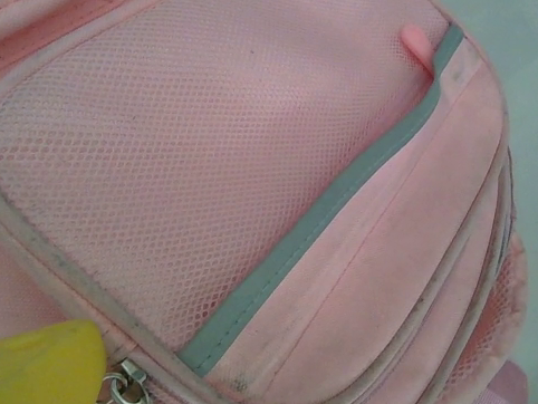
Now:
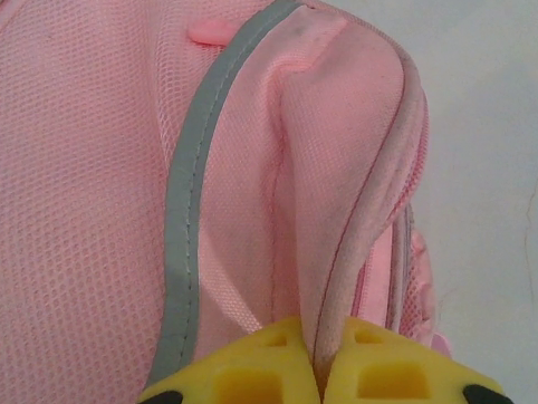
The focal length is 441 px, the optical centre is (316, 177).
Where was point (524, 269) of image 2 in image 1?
out of view
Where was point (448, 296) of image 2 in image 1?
hidden
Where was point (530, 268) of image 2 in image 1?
out of view
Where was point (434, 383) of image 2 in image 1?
on the gripper
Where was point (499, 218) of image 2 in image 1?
out of view
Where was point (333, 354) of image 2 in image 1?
moved
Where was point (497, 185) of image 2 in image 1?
out of view
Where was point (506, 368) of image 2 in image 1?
out of view
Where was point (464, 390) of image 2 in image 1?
on the gripper
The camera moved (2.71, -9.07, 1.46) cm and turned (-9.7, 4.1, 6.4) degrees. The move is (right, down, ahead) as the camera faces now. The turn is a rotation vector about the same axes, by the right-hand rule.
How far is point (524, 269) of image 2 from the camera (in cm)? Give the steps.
Same point in image 1: out of view, so can't triangulate
Estimated depth ≈ 38.0 cm
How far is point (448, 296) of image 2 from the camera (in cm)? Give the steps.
Same point in image 1: hidden, so can't triangulate
Estimated depth ≈ 33.1 cm
